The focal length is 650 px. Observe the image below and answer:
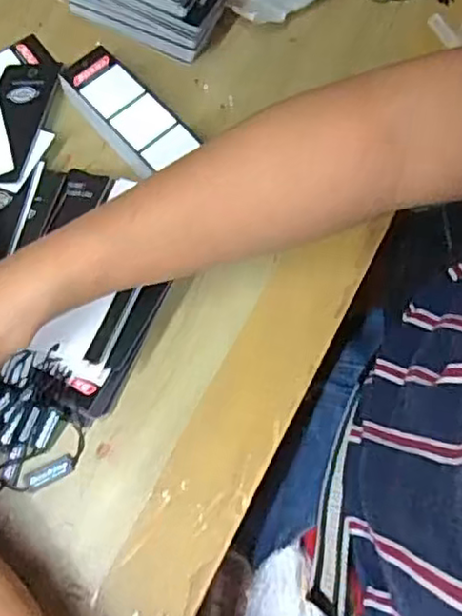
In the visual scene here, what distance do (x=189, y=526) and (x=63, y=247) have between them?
0.18 m

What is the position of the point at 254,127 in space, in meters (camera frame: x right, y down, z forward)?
(0.011, -0.087, 0.304)

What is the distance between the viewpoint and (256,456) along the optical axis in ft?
1.30

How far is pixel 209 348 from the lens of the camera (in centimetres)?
40.8

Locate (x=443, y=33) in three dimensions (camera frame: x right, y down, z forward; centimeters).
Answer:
(16.1, -20.9, 48.7)

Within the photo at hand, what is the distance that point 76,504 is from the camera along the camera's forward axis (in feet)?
1.26

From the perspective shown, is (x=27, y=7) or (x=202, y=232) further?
(x=27, y=7)

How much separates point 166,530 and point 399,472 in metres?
0.13

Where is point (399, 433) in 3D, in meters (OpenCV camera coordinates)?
(0.083, 0.060, 0.359)

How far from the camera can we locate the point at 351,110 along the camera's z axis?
30.2cm

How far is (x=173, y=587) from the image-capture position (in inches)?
14.86

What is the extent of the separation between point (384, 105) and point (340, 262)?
0.453ft

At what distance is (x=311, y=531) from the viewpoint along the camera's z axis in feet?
1.49

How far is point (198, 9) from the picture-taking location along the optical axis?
41.6cm

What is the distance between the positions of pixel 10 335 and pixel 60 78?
0.737 feet

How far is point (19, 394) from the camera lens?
0.38 m

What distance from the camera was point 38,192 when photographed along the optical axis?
40.8 centimetres

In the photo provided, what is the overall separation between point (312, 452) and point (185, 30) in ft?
0.98

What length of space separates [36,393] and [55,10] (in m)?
0.29
